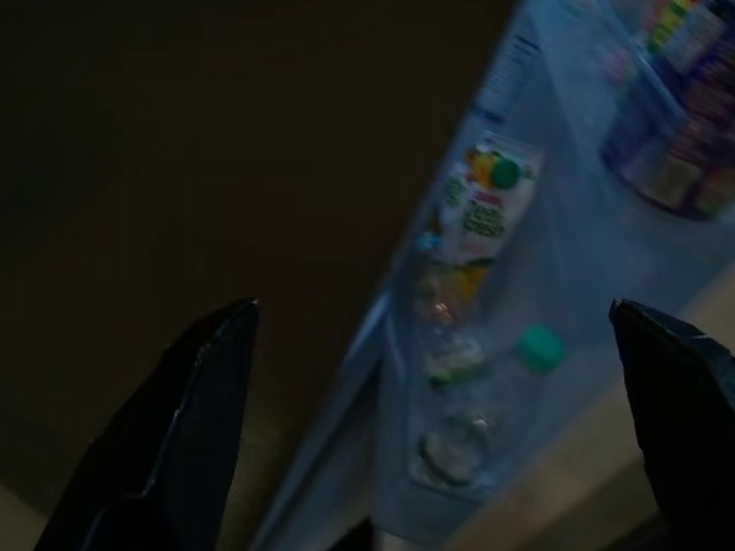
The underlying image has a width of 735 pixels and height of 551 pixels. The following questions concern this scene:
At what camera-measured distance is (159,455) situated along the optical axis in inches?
2.73

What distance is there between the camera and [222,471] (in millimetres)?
89

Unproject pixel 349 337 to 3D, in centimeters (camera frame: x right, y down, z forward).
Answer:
(-0.9, 3.2, 30.3)

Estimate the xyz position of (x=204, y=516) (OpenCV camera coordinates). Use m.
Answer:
(-0.022, 0.033, 0.082)

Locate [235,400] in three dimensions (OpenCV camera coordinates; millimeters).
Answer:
(-21, 20, 95)

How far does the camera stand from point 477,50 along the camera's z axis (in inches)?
8.04

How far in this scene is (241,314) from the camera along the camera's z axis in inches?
4.00

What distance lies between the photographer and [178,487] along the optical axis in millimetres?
72

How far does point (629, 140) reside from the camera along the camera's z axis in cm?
27.9

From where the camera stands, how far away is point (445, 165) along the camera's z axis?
0.239 meters

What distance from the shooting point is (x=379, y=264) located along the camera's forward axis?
273 mm

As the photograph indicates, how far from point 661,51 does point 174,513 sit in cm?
27.4

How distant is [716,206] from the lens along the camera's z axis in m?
0.266
